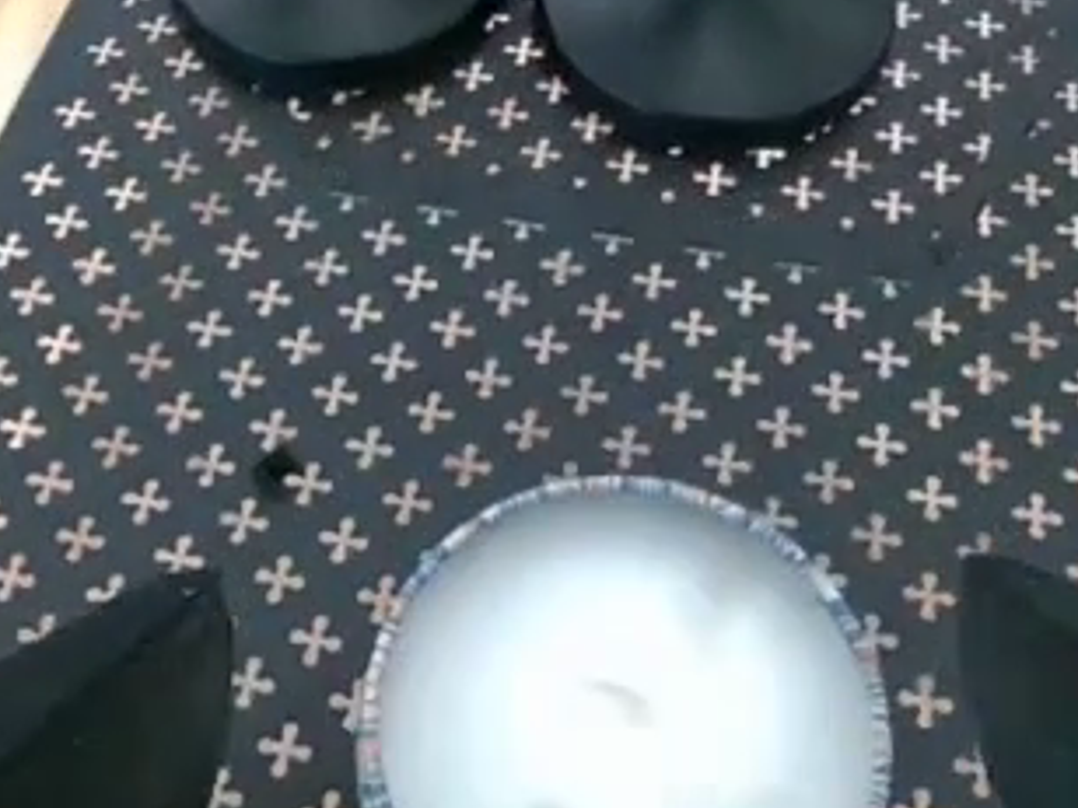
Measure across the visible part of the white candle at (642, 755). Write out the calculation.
Physical size ≈ 6.3 cm
Edges: (358, 755), (890, 755)
Size in pixels = 890 − 358 = 532 px
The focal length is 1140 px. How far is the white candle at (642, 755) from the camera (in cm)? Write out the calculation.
Depth = focal length × physical size ÷ size in pixels = 1140 × 6.3 ÷ 532 = 13.5 cm
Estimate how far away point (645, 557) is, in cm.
14.3
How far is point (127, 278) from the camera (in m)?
0.20
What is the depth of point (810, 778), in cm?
13.2
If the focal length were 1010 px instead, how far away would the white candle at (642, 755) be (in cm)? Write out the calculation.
Depth = focal length × physical size ÷ size in pixels = 1010 × 6.3 ÷ 532 = 12.0 cm
